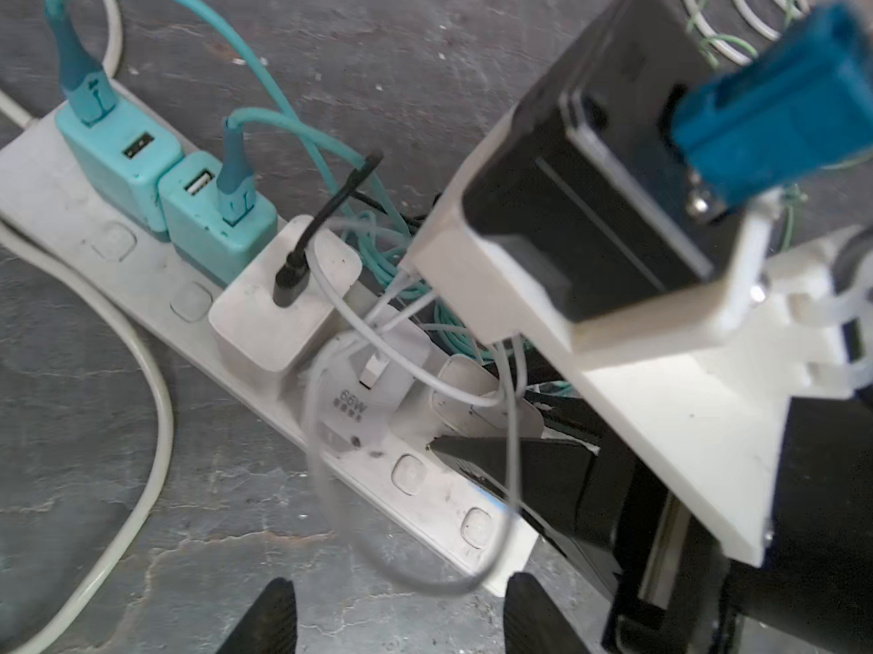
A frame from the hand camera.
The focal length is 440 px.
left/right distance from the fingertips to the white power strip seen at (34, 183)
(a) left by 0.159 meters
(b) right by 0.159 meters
(a)
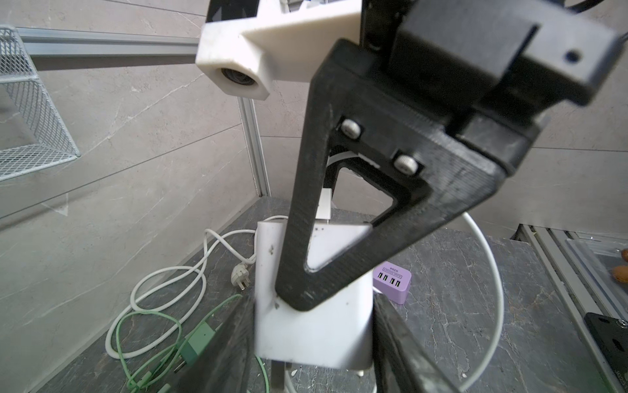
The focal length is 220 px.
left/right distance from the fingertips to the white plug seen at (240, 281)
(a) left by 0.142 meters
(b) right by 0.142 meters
(a)
